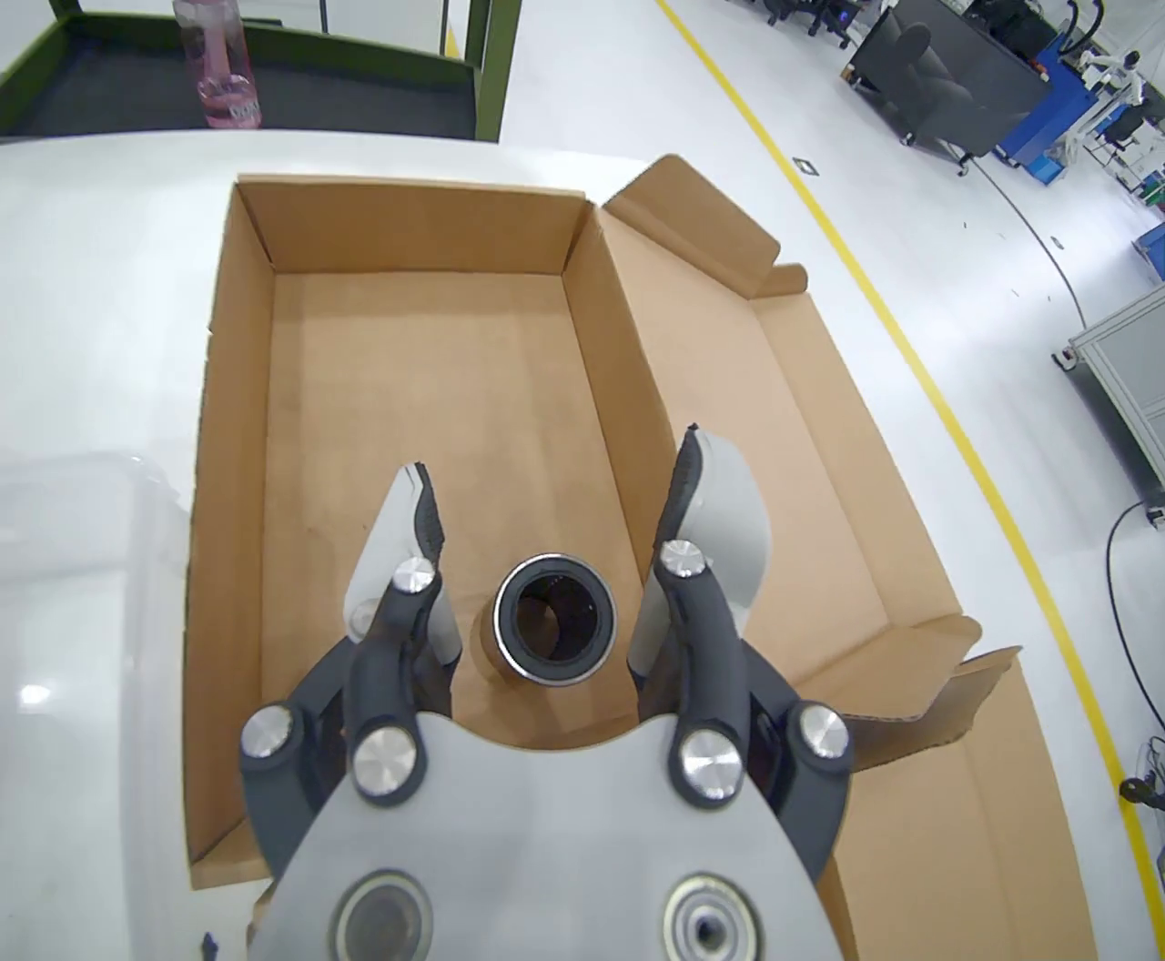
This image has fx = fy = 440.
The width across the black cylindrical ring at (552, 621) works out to 0.052 m.
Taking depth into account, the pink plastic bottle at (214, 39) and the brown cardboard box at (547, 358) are 0.656 m apart.
